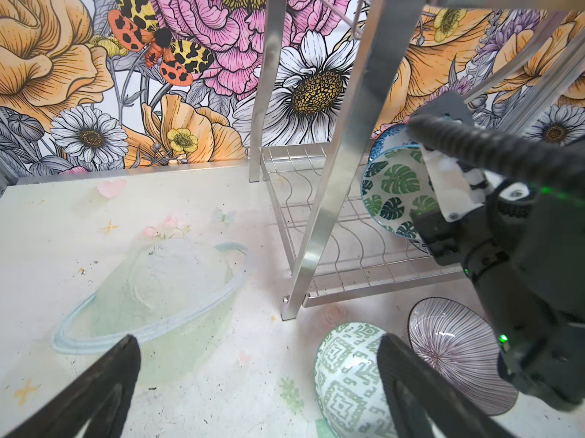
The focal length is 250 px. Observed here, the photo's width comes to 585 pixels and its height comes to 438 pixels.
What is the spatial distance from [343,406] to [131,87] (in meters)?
0.541

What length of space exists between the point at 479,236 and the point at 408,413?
0.156 m

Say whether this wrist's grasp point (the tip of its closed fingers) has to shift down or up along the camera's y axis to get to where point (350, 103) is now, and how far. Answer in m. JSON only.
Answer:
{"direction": "up", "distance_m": 0.104}

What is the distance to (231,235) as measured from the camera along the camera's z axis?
416mm

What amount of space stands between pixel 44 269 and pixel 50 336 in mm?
103

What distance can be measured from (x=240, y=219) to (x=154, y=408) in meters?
0.272

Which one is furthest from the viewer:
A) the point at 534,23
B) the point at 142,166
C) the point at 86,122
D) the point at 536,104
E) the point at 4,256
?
the point at 536,104

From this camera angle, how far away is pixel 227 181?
1.611 feet

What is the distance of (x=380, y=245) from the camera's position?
0.454m

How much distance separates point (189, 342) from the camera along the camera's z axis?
0.309 metres

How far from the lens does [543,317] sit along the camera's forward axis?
149 millimetres

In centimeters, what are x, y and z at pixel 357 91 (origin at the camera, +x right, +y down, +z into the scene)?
(3.1, -6.0, 12.6)

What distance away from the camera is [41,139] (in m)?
0.400

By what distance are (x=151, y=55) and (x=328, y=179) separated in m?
0.389

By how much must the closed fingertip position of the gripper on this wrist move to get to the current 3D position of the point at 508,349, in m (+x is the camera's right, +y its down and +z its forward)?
(0.135, 0.021, 0.067)

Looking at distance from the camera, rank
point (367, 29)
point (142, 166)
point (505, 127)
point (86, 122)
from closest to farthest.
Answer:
1. point (367, 29)
2. point (86, 122)
3. point (142, 166)
4. point (505, 127)

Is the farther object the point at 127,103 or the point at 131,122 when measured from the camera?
the point at 131,122

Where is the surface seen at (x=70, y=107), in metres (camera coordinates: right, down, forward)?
(-0.390, -0.184, 0.378)

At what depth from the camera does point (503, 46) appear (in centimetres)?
55.5

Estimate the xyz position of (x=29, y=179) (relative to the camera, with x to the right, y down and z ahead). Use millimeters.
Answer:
(-538, -76, 433)

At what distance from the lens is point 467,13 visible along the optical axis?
18.90 inches

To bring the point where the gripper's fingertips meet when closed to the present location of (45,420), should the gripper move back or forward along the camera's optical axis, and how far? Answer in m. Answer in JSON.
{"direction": "back", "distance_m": 0.043}

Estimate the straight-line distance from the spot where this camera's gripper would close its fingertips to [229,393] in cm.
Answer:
24.8

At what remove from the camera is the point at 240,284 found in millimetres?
368

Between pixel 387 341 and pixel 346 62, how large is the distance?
1.631ft

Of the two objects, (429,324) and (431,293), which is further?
(431,293)

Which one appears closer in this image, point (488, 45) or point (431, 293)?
point (431, 293)
